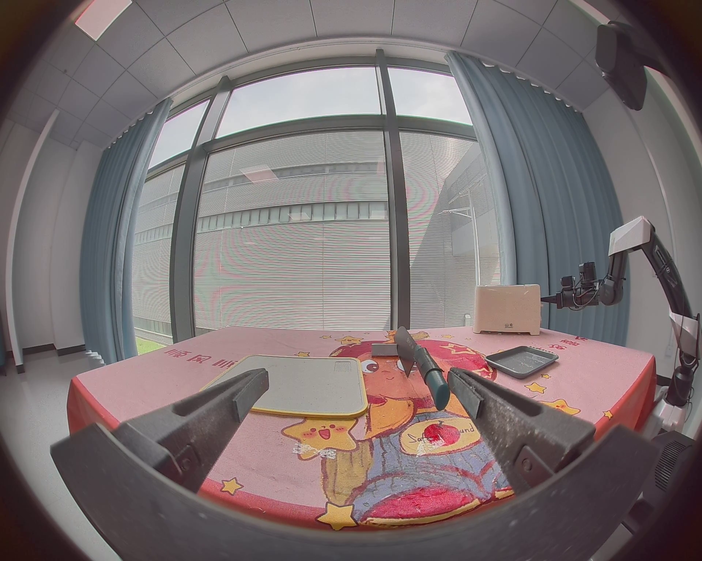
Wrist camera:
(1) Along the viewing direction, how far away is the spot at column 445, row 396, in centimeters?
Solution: approx. 17.7 centimeters
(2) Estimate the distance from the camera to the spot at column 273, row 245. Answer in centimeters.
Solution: approx. 106.3 centimeters
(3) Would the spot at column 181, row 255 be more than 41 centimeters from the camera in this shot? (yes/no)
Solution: yes
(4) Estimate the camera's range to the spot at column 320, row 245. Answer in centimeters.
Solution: approx. 105.0 centimeters
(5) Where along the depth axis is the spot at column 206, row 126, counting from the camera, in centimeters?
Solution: approx. 102.3 centimeters
